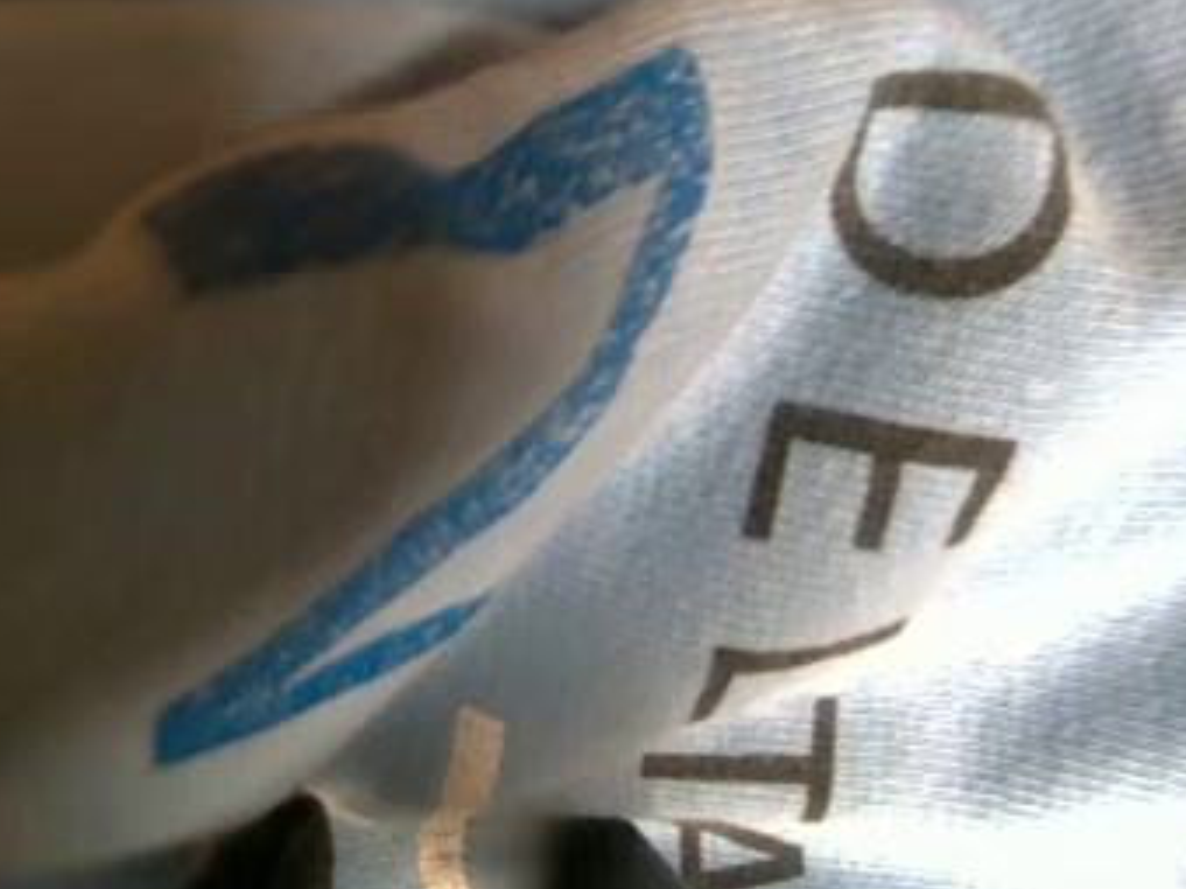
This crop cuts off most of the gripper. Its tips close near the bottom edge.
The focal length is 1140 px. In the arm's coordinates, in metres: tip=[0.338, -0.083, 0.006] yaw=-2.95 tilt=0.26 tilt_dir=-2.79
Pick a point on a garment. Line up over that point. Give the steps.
Garment: pixel (491, 327)
Going straight down, the gripper lands at: (439, 860)
Error right in the image ≈ 0.005 m
Error up in the image ≈ 0.045 m
Image right, in the arm's axes = (cos(yaw), sin(yaw)) = (cos(-2.95), sin(-2.95)) = (-0.982, -0.190)
Image up, in the arm's axes = (-sin(yaw), cos(yaw)) = (0.190, -0.982)
Move = error right · image right + error up · image up = 0.005 · (-0.982, -0.190) + 0.045 · (0.190, -0.982) = (0.004, -0.045) m
Goal = tip + move = (0.338, -0.083) + (0.004, -0.045) = (0.342, -0.128) m
Length of the move = √(0.004² + (-0.045)²) = 0.045 m
Lined up before moving (within 0.02 m)? 0.045 ≥ 0.02, so no
